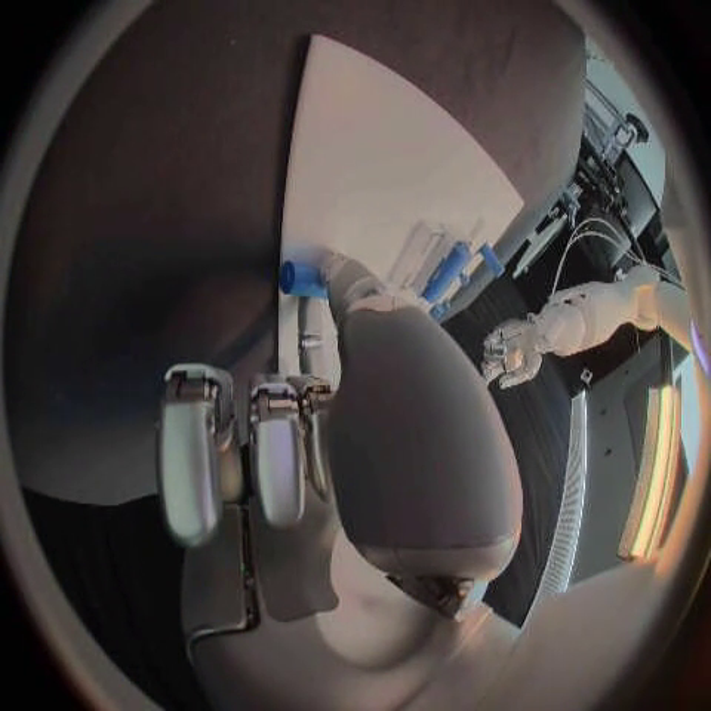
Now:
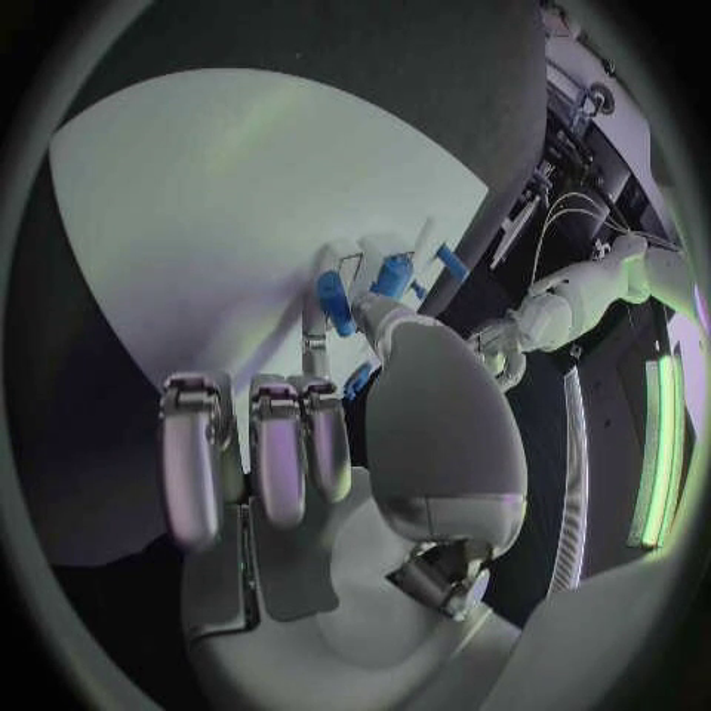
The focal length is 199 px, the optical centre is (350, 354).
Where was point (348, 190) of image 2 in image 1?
[444, 187]
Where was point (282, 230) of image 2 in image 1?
[405, 201]
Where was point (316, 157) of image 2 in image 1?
[436, 161]
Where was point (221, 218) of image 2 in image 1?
[381, 178]
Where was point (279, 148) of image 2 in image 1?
[422, 149]
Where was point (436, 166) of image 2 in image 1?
[493, 181]
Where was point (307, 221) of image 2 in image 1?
[418, 200]
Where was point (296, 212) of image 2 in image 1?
[416, 192]
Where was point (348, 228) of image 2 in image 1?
[435, 213]
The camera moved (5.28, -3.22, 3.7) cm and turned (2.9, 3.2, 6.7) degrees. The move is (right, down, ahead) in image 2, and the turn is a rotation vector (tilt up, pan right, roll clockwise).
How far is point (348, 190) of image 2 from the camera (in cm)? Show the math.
Same point in image 1: (444, 187)
Lens distortion: too large to triangulate
Estimated depth: about 9.3 cm
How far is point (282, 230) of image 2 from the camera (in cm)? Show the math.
Same point in image 1: (405, 201)
Lens distortion: too large to triangulate
Estimated depth: about 8.4 cm
